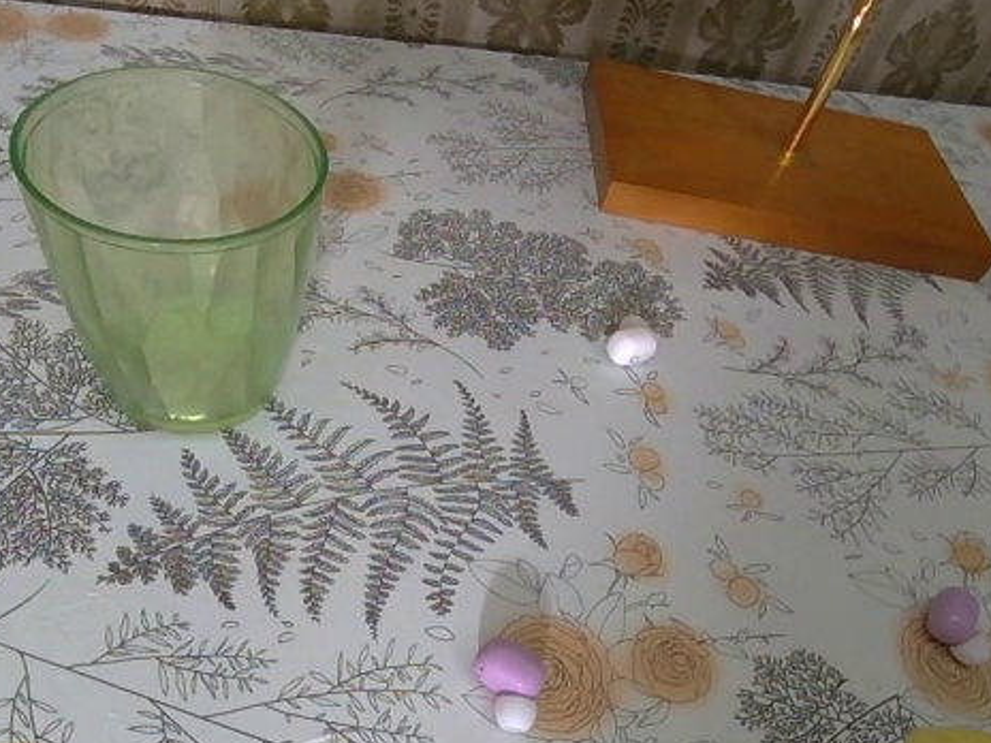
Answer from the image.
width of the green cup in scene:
3.0 inches
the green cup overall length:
4.2 inches
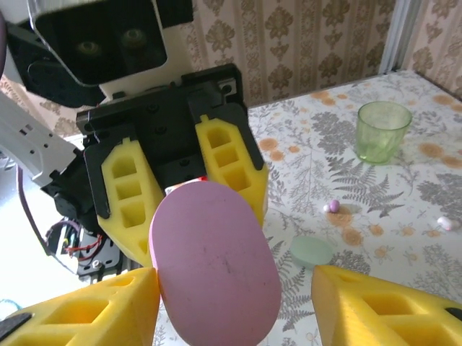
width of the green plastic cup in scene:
3.1 inches
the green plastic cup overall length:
4.3 inches
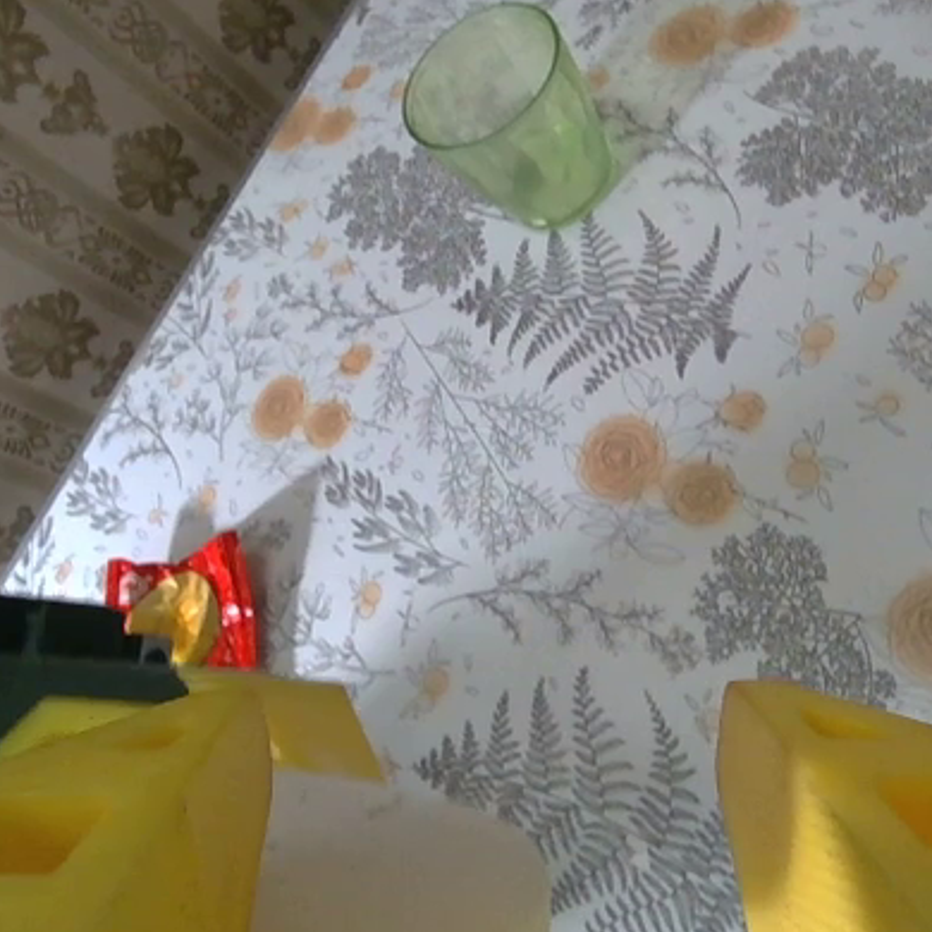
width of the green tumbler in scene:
2.8 inches
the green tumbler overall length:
4.4 inches
